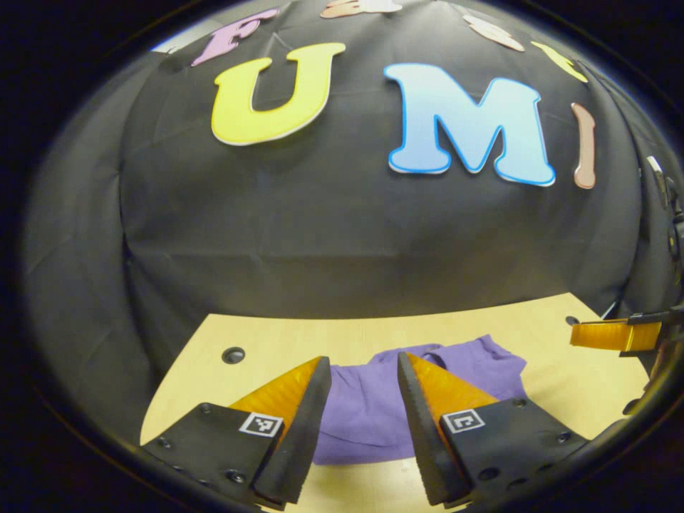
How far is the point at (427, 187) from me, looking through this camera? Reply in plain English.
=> I'd say 419 mm.
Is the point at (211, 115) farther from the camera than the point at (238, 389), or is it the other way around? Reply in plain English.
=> I think the point at (211, 115).
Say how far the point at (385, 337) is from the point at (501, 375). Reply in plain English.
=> Around 277 mm.
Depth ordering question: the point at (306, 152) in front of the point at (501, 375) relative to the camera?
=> no
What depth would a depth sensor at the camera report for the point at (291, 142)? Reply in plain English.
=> I'd say 438 mm.
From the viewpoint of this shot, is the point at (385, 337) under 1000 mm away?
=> yes
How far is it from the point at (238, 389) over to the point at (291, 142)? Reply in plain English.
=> Approximately 590 mm.
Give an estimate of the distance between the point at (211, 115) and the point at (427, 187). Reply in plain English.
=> Straight line: 596 mm.
